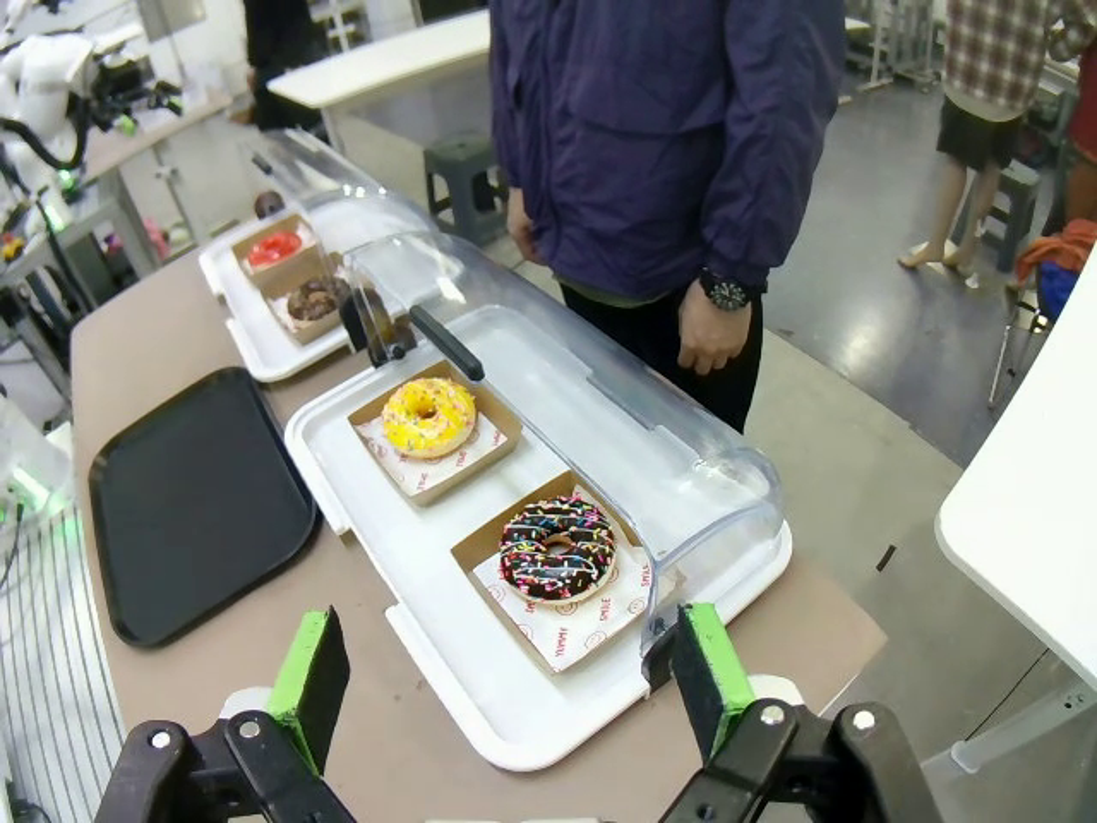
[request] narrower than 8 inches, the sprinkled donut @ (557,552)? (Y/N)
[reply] Y
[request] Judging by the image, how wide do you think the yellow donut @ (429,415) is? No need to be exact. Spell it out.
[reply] four inches
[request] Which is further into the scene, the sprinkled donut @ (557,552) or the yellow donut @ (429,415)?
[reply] the yellow donut
